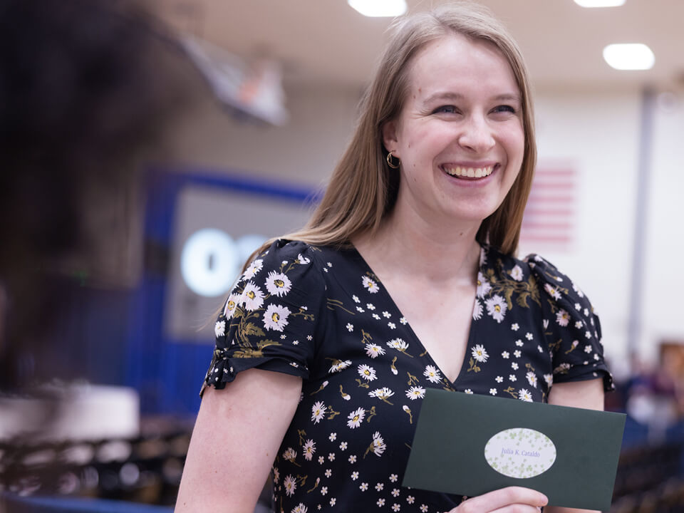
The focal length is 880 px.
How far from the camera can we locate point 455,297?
1.66 meters

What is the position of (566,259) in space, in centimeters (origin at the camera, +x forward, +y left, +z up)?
(1412, -363, -5)

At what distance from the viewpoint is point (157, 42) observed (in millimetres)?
330

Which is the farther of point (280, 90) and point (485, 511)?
point (280, 90)

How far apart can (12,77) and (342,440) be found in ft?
3.85

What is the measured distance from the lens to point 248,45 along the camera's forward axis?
12.6m

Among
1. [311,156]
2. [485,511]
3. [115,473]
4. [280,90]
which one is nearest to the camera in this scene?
[485,511]

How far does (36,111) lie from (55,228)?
0.15 ft

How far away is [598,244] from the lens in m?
14.0

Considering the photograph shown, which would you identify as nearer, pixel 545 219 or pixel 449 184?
pixel 449 184

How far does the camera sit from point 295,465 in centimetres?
148

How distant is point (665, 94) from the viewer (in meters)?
13.8

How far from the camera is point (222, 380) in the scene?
54.8 inches

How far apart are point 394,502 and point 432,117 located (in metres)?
0.67

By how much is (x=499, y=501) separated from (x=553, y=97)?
1374 centimetres

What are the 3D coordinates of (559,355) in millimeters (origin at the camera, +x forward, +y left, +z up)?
(1677, -419, -191)

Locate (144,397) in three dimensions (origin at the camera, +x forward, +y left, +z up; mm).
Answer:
(12614, 2809, -2008)

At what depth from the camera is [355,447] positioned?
56.3 inches

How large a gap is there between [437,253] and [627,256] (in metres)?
13.0

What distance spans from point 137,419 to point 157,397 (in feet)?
13.8

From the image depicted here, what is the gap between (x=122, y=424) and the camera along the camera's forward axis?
308 inches

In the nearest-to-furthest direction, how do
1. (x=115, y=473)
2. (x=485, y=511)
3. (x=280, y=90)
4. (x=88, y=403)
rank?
(x=88, y=403) < (x=485, y=511) < (x=115, y=473) < (x=280, y=90)

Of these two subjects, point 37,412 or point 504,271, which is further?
point 504,271
